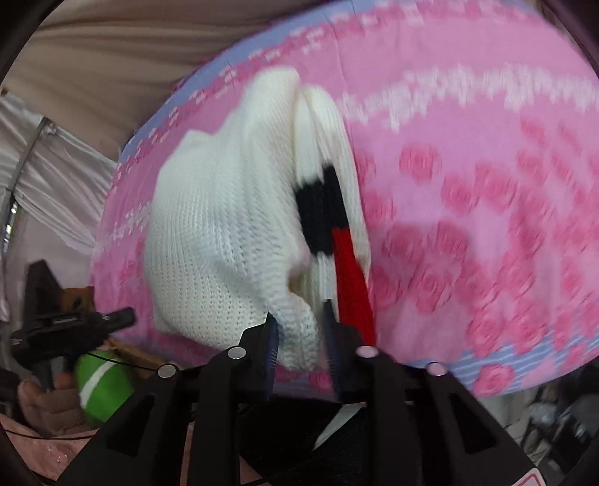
Where along the depth axis is point (247, 277), counting from the camera in mm? No need to be exact.
127 mm from the camera.
Point (301, 196) — depth in mm? No need to be exact.
Roughly 136 mm.
quick q: point (242, 222) under 60 mm from the cam? True or false?
false
